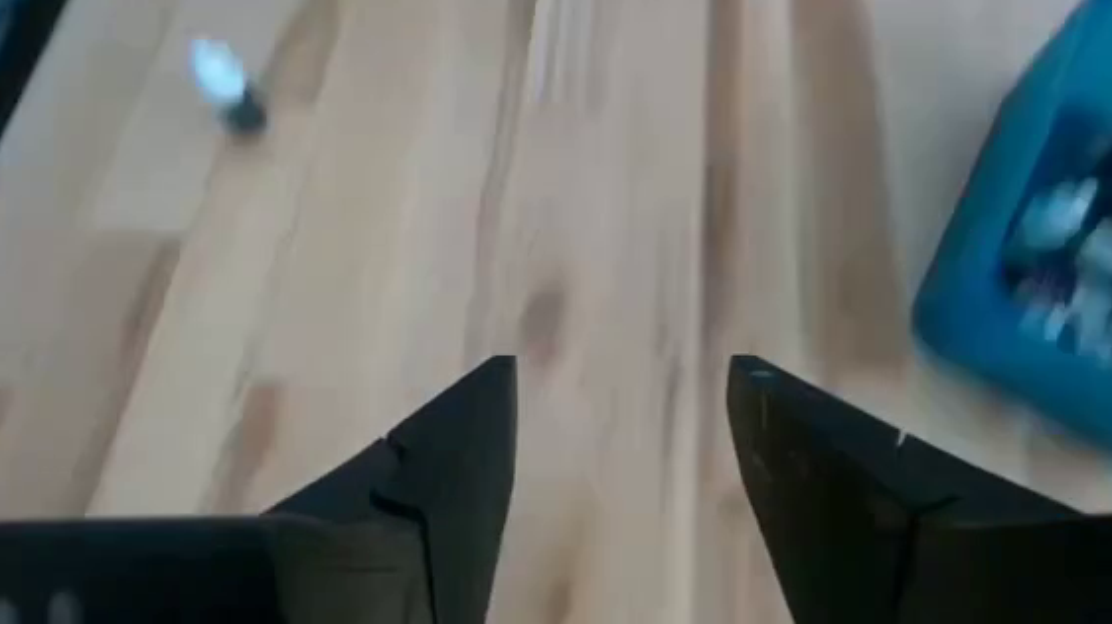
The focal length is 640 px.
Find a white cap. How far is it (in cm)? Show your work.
Location: (214, 62)
Opposite edges: (196, 79), (240, 61)
Span in the image = √((240 − 196)² + (79 − 61)²) = 48 px
True span ≈ 1.8 cm
Depth = focal length × true span / span in the image = 640 × 1.8 / 48 = 24.0 cm
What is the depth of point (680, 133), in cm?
30.2
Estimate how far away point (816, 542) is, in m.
0.08
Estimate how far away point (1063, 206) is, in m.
0.25
